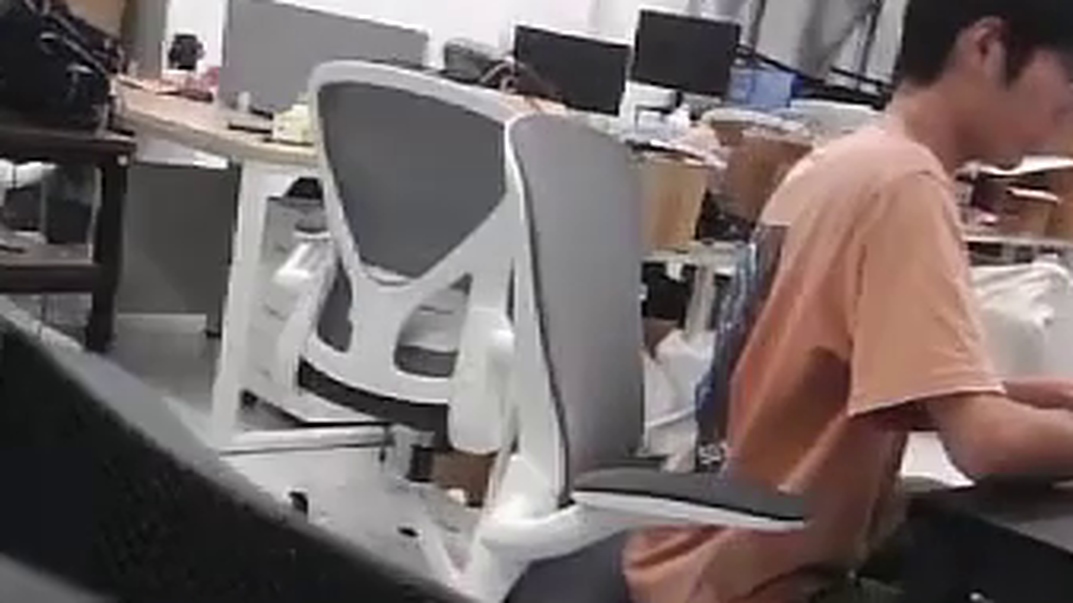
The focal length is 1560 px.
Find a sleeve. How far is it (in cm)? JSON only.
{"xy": [919, 344], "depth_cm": 156.1}
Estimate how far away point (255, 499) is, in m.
0.169
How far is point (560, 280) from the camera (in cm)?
182.4
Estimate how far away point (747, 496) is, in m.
1.650
